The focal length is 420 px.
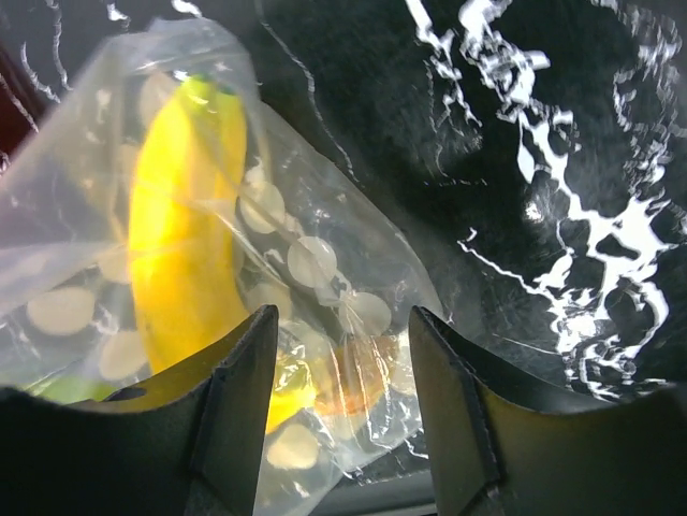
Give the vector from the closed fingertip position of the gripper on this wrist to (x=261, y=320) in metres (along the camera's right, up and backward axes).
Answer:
(-0.025, 0.002, 0.021)

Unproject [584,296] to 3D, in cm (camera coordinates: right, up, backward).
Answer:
(11.1, -1.6, -19.5)

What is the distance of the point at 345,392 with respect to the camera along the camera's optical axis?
0.727 ft

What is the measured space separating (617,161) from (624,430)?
6.74 inches

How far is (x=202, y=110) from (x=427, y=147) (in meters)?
0.10

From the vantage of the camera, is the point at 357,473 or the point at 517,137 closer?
the point at 517,137

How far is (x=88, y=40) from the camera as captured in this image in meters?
0.24

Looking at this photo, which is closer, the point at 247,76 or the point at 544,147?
the point at 544,147

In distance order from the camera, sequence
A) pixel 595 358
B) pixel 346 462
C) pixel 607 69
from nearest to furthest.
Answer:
pixel 607 69
pixel 595 358
pixel 346 462

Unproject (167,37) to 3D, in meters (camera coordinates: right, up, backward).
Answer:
(-0.095, 0.119, -0.219)

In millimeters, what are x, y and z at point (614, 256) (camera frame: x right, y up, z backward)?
(119, 3, -187)

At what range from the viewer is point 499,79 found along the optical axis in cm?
18.1

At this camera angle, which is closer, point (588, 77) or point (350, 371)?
point (588, 77)

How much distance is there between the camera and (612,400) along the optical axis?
204 millimetres

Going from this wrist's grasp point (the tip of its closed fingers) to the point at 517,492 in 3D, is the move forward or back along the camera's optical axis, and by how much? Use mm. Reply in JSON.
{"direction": "back", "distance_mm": 85}

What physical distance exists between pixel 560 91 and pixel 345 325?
149 mm

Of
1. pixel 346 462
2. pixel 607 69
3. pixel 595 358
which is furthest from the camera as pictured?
pixel 346 462

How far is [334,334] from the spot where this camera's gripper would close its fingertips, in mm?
83

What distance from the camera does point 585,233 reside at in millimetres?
188

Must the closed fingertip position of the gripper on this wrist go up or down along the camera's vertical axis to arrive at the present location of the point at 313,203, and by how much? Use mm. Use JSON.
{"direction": "up", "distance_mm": 51}

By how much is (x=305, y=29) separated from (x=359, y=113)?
4.7cm

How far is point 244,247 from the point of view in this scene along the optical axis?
222mm

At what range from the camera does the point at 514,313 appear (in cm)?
20.8

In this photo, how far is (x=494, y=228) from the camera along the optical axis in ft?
0.66

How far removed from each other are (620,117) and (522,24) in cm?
5.6

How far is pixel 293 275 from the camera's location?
0.23 metres

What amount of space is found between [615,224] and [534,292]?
4.6 cm
